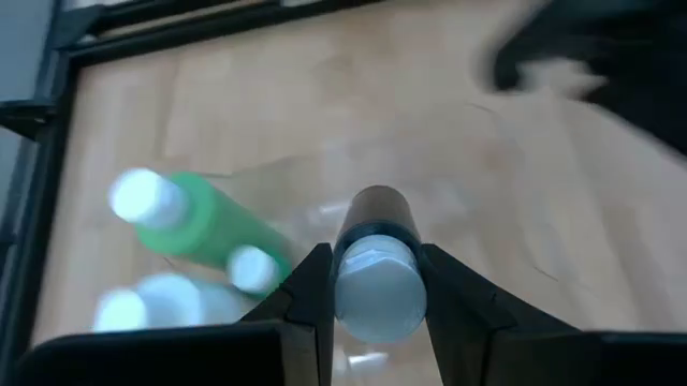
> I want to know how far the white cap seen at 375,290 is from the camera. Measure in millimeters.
88 mm
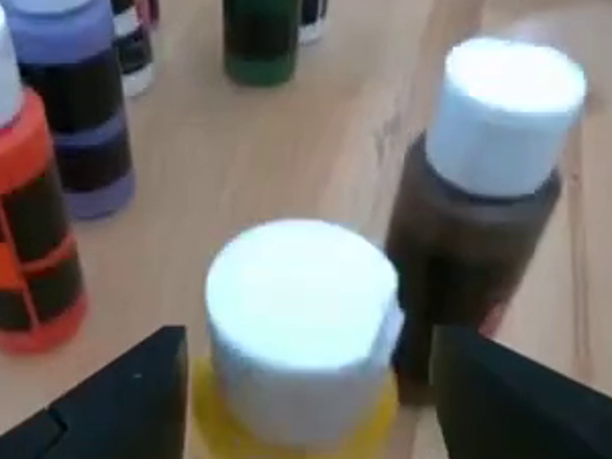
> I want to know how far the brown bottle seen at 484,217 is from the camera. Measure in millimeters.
136 mm
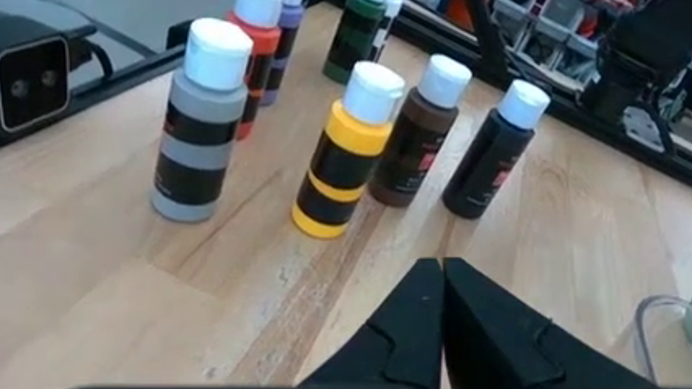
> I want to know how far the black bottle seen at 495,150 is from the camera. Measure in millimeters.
341 mm
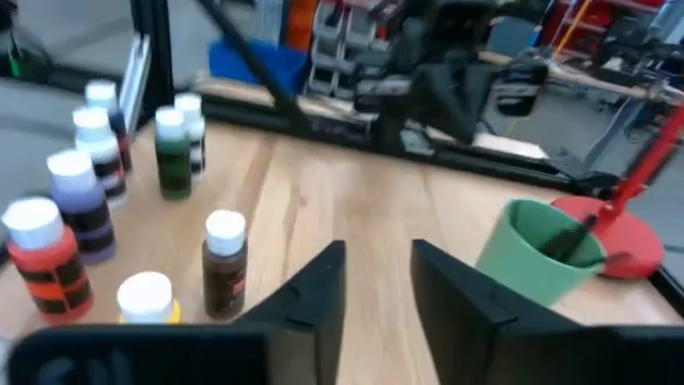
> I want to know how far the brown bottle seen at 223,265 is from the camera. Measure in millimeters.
251 mm
